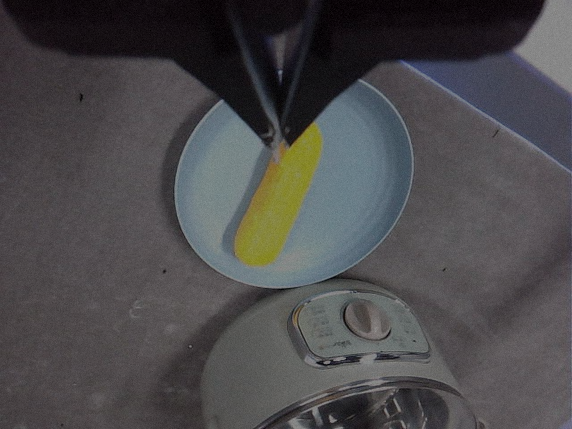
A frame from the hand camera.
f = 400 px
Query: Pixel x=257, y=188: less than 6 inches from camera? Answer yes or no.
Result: No
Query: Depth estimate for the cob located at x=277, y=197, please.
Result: 12.4 inches
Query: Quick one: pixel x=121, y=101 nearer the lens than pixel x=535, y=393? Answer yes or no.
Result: Yes
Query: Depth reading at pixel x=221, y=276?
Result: 15.3 inches
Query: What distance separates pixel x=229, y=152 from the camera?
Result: 12.6 inches
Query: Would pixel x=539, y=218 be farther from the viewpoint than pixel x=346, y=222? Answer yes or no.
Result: Yes
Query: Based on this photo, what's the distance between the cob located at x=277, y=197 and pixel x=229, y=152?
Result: 2.1 inches
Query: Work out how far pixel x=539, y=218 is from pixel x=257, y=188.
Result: 12.4 inches
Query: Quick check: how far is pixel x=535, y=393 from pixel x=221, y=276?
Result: 22.7 inches
